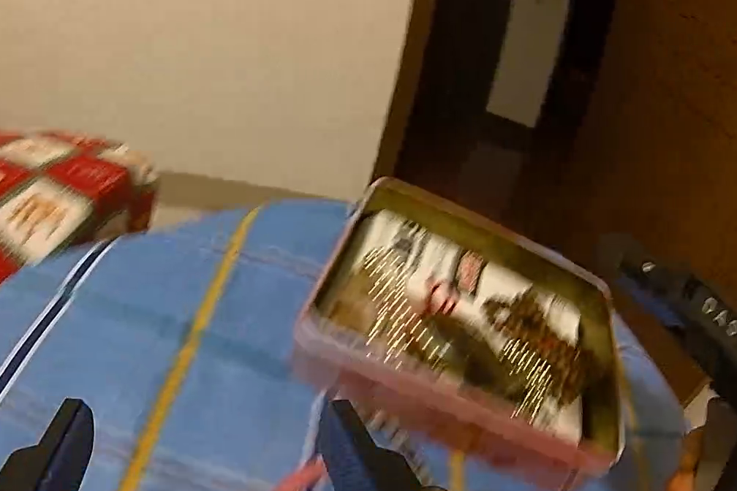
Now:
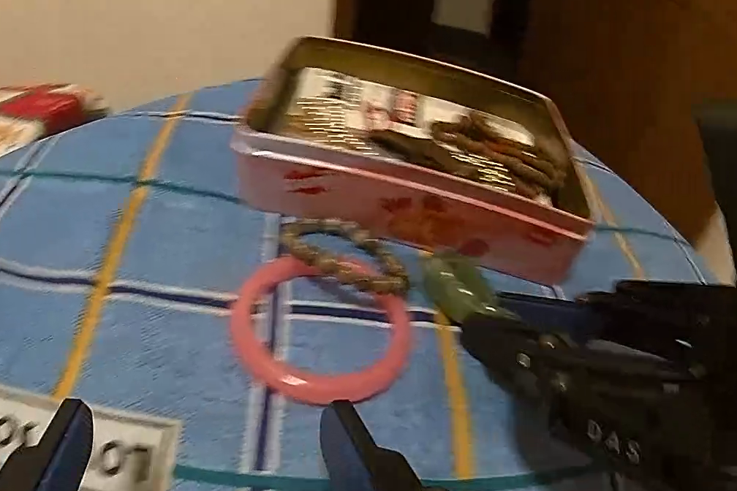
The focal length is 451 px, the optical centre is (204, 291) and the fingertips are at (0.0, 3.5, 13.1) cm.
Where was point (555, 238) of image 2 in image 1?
[577, 470]
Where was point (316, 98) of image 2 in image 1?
[383, 250]
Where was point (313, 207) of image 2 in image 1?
[360, 395]
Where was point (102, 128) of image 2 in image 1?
[156, 249]
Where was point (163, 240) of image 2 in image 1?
[206, 416]
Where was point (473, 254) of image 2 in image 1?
[500, 465]
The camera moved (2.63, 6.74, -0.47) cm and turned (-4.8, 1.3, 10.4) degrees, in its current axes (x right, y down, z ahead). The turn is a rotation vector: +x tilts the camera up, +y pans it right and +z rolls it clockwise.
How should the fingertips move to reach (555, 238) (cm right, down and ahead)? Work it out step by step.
Same point in image 1: (577, 470)
Lens distortion: too large to triangulate
Estimated depth ≈ 17.3 cm
Right of the camera ≈ 17.5 cm
Down from the camera ≈ -2.6 cm
Offset = (right, down, depth) - fingertips = (17.5, -2.6, 17.3) - (0.0, 3.5, 13.1) = (17.5, -6.1, 4.2) cm
Between the fingers? no
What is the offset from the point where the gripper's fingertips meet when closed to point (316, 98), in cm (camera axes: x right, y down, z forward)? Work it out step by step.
Same point in image 1: (383, 250)
Lens distortion: too large to triangulate
Estimated depth ≈ 30.8 cm
Right of the camera ≈ 8.5 cm
Down from the camera ≈ -14.5 cm
Offset = (right, down, depth) - fingertips = (8.5, -14.5, 30.8) - (0.0, 3.5, 13.1) = (8.5, -18.0, 17.7) cm
Between the fingers? no
